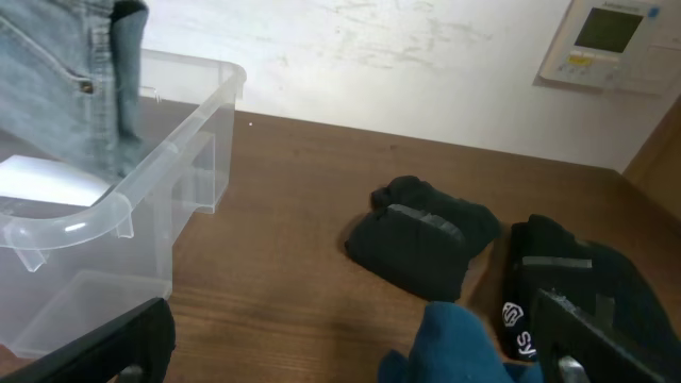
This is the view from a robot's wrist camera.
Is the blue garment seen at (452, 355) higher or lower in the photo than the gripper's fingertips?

lower

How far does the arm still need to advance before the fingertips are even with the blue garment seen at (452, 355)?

3.9 centimetres

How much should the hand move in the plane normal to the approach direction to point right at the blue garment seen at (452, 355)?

right 5.2 centimetres, then down 6.2 centimetres

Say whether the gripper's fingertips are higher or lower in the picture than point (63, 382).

higher

